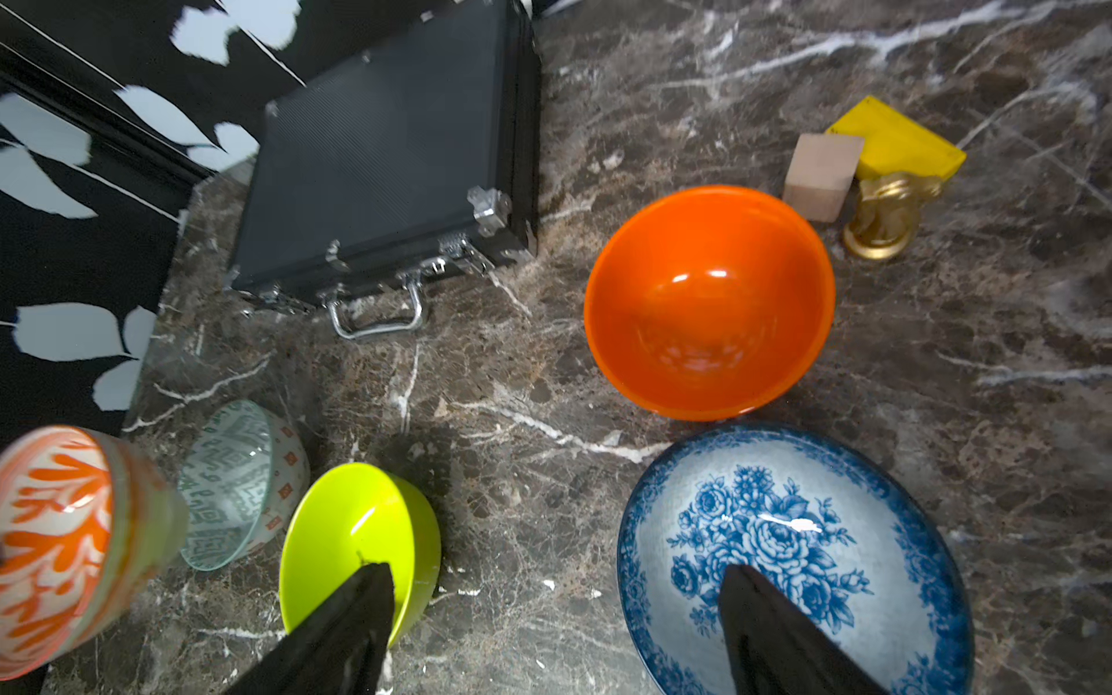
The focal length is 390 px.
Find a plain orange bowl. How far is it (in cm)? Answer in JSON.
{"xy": [708, 307], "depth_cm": 22.0}
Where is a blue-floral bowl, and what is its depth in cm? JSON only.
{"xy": [762, 496], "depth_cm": 19.3}
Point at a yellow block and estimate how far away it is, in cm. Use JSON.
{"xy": [901, 146], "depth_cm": 20.7}
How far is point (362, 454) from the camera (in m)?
0.325
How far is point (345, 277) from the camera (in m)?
0.333
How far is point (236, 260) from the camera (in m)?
0.363
